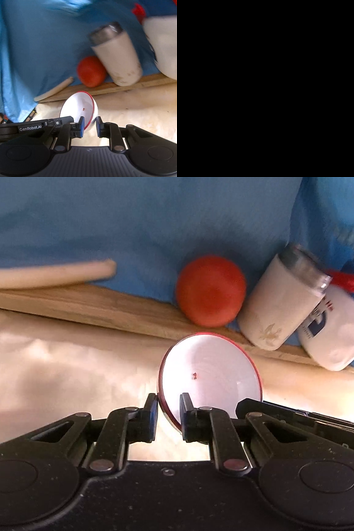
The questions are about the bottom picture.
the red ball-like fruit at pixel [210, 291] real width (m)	0.07
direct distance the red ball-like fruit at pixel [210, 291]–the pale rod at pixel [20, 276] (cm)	18
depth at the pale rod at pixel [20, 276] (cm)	18
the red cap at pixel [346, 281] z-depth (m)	0.20
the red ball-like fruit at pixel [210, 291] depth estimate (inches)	8
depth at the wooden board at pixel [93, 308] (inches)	8
